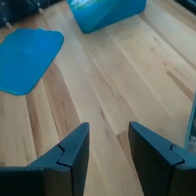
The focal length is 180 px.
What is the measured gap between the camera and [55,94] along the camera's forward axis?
13.72 inches

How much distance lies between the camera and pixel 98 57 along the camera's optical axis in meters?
0.379

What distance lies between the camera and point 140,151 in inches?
3.35

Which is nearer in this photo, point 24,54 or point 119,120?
point 119,120

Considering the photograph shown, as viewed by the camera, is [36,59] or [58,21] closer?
[36,59]

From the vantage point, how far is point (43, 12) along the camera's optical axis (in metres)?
0.527

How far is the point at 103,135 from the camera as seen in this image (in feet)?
0.931

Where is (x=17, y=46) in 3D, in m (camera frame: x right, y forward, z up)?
(-0.213, 0.462, 0.138)

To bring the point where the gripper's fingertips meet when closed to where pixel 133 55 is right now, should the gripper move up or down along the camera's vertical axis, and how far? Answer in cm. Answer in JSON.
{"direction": "up", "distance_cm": 10.6}

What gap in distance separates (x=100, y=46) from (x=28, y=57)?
0.584 feet

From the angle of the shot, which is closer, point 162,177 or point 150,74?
point 162,177

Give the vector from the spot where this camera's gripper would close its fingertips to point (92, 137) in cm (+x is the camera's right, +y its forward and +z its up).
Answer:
(-1.7, 17.5, -4.5)

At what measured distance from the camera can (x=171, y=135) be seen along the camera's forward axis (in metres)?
0.262

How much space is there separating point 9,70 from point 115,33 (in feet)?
0.874

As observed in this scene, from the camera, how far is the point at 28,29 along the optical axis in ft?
1.620

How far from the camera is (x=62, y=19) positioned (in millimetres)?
487

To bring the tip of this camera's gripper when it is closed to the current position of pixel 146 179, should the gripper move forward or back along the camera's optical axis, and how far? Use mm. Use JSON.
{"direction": "back", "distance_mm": 30}

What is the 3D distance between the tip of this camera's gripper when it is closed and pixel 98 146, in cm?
17.6

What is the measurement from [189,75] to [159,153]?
285 millimetres

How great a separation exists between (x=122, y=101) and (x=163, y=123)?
0.075 metres

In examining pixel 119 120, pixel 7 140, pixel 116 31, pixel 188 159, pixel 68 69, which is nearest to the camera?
pixel 188 159

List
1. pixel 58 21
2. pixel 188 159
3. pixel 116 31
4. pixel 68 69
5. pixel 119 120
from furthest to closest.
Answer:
pixel 58 21
pixel 116 31
pixel 68 69
pixel 119 120
pixel 188 159

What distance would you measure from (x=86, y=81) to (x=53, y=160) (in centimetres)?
29.4

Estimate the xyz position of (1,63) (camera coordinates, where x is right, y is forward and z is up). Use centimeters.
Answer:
(-24.3, 43.7, 8.7)

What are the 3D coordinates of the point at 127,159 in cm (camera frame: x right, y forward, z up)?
(4.3, 25.6, -8.9)

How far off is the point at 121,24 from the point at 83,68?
0.496ft

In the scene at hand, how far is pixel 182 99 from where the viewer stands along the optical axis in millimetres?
289
